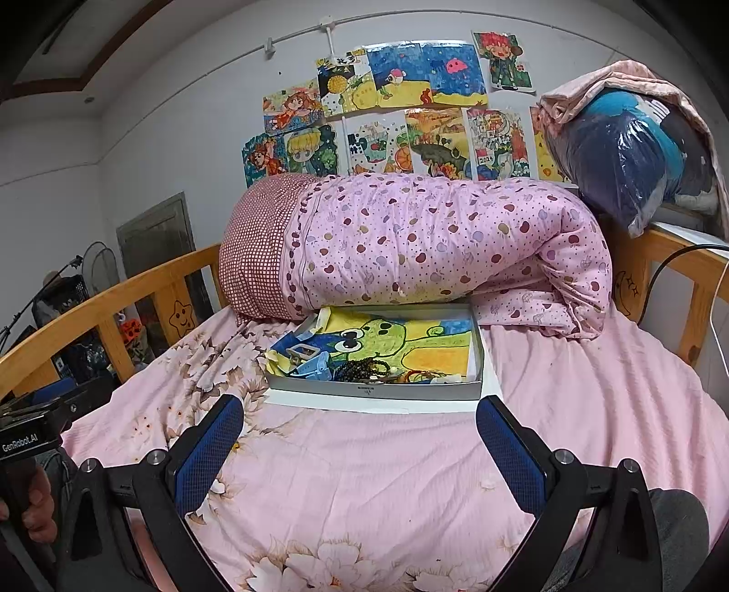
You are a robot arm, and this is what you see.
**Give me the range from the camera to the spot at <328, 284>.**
About 0.553 m.

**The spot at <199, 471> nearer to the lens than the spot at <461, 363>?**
Yes.

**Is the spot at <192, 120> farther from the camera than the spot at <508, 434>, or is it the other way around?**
The spot at <192, 120>.

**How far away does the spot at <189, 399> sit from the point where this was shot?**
About 0.416 m.

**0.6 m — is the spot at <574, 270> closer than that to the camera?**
Yes.

